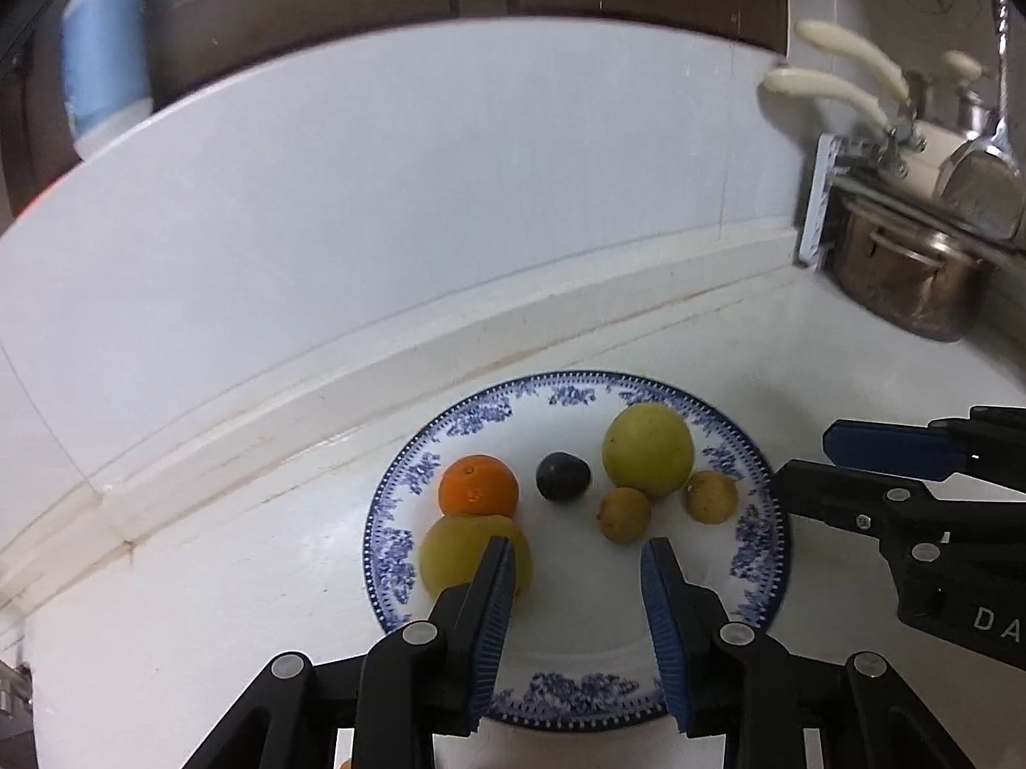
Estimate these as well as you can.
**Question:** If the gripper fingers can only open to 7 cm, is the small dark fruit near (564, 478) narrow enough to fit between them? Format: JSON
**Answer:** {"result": true}

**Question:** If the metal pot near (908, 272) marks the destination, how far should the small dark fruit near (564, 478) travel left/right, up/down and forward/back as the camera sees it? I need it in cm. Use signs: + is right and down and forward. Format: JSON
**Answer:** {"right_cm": 32.2, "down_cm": -17.6, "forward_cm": 10.1}

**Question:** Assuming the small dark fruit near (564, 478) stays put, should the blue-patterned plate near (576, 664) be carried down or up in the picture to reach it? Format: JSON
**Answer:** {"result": "up"}

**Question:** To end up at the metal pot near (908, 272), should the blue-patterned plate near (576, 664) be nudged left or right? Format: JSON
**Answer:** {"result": "right"}

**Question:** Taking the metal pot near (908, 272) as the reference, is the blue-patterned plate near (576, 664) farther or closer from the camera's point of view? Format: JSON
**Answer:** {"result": "closer"}

